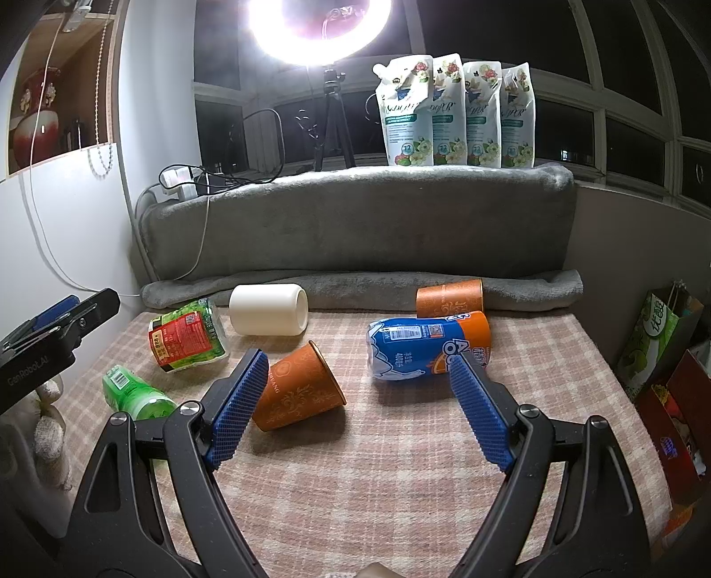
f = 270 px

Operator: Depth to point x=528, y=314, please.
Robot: 34.9 cm
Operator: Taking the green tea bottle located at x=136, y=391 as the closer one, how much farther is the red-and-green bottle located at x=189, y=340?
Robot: 9.2 cm
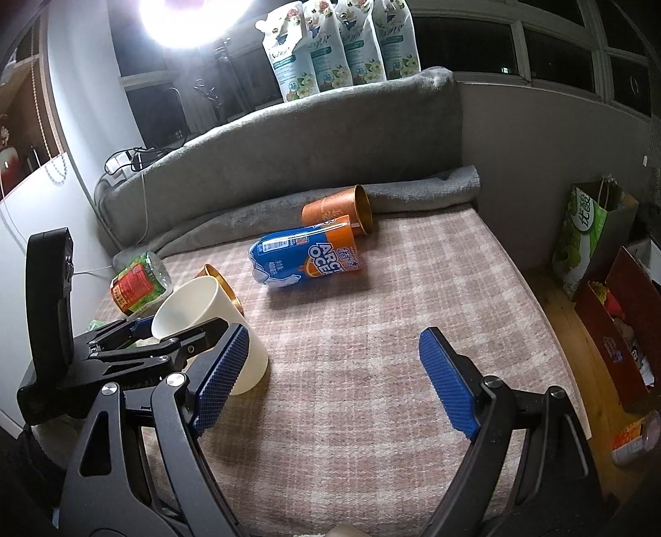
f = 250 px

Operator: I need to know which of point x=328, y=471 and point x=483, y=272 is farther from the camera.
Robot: Point x=483, y=272
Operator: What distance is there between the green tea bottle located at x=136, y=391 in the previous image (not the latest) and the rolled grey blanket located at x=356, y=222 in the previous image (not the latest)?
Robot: 36.6 cm
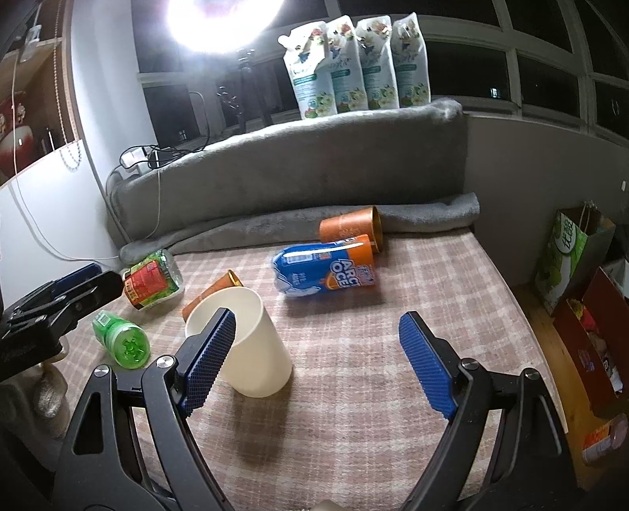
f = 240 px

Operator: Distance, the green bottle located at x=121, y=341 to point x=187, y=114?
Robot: 113.9 cm
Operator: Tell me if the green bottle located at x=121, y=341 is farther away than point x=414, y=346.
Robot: Yes
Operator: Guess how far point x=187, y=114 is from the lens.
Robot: 94.2 cm
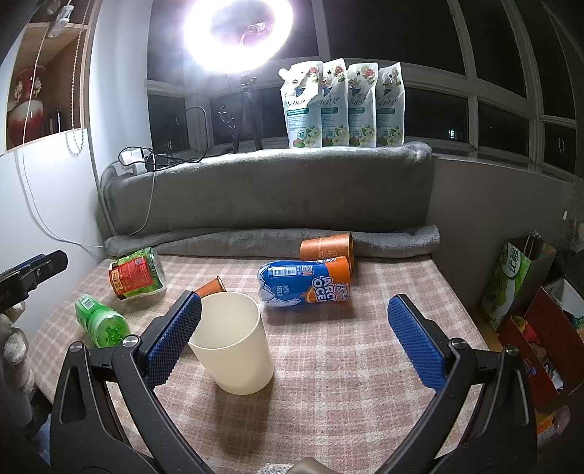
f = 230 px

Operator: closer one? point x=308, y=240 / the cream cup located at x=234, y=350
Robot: The cream cup located at x=234, y=350
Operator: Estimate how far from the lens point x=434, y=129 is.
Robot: 100.2 cm
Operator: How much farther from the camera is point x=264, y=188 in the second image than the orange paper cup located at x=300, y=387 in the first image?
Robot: 20.8 cm
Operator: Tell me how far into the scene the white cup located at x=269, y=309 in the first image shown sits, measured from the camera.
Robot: 34.4 cm
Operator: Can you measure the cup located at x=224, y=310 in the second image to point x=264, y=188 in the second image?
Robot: 30.4 cm
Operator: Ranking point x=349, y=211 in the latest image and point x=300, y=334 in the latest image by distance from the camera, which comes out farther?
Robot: Point x=349, y=211 in the latest image
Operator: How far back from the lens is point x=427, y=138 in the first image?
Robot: 42.6 cm
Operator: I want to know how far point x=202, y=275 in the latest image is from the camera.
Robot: 41.0 cm
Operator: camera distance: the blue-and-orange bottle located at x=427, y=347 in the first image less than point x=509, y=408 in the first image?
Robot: No
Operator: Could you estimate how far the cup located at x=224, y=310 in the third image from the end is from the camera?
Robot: 18.0 cm
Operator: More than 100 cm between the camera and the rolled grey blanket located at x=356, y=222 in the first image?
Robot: No
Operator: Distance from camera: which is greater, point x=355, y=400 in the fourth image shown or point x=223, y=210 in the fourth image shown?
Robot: Point x=223, y=210 in the fourth image shown
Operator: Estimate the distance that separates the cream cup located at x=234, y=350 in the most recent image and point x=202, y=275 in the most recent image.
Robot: 28.4 cm
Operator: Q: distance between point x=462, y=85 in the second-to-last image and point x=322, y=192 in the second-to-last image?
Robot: 106.8 cm
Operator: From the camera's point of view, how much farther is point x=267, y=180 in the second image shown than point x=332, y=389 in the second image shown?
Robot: 22.0 cm
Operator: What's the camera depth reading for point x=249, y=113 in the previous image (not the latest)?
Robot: 44.8 cm
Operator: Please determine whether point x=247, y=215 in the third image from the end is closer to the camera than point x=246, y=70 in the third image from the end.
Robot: Yes
